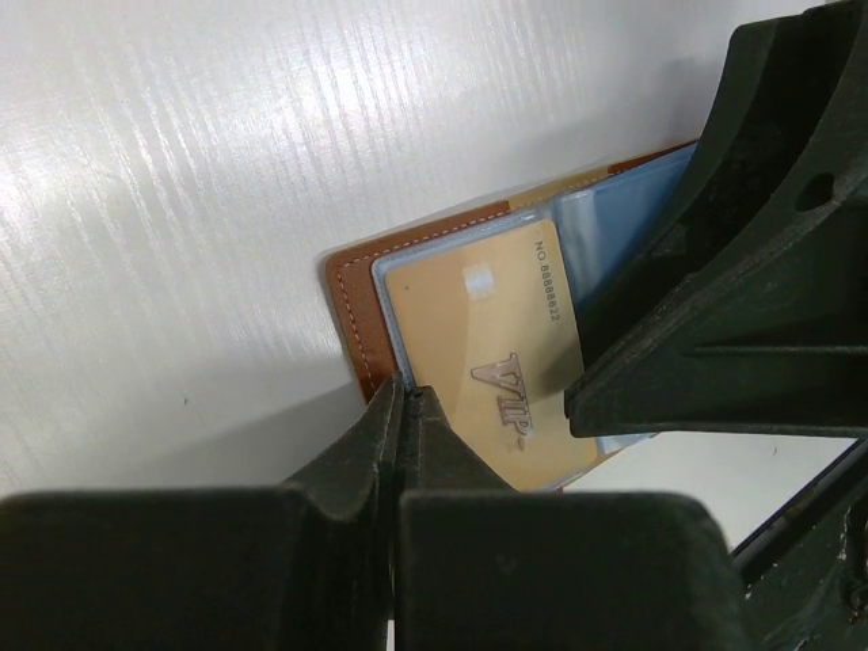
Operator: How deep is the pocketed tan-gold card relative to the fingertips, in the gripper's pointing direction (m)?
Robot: about 0.021 metres
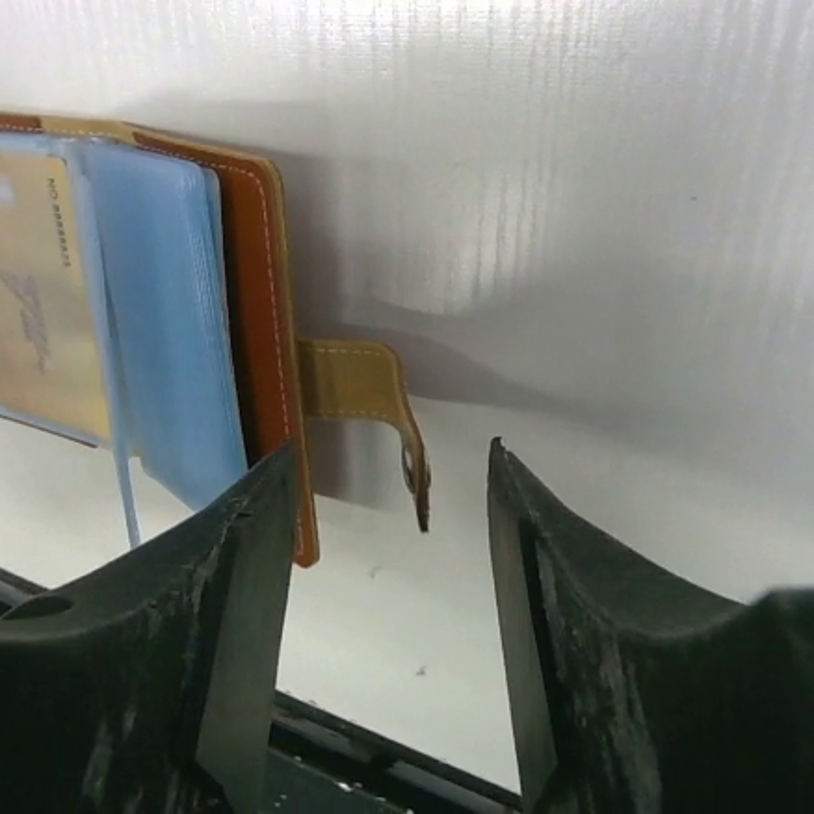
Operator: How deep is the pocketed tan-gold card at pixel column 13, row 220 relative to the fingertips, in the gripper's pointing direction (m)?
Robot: about 0.088 metres
